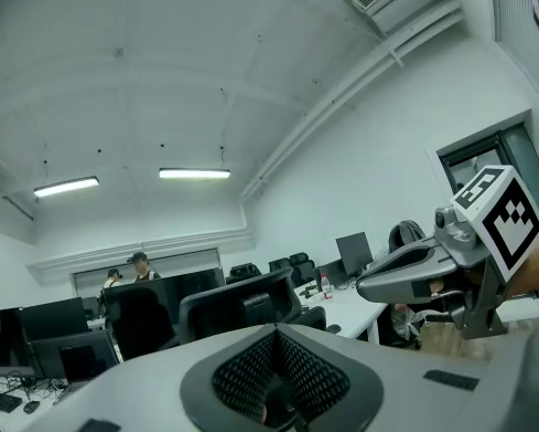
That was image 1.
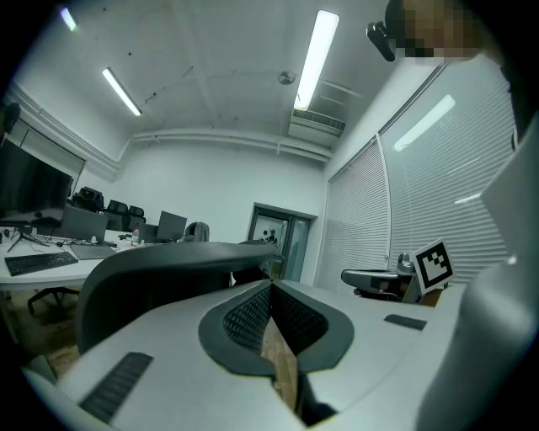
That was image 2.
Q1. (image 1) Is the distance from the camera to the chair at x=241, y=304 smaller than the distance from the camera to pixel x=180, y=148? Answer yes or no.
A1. Yes

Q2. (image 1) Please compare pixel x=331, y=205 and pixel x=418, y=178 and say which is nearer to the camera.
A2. Pixel x=418, y=178

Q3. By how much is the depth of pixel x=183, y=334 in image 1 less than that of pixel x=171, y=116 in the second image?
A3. 1.81 meters

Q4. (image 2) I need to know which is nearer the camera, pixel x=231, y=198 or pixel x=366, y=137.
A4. Pixel x=366, y=137

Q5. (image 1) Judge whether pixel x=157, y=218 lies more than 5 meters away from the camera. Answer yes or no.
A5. No

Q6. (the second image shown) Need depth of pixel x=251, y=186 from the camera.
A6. 2.32 meters

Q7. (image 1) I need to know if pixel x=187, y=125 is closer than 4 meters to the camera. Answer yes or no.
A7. Yes

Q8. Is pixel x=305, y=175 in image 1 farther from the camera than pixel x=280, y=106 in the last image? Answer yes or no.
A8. Yes

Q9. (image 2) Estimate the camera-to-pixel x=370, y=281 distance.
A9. 0.16 meters

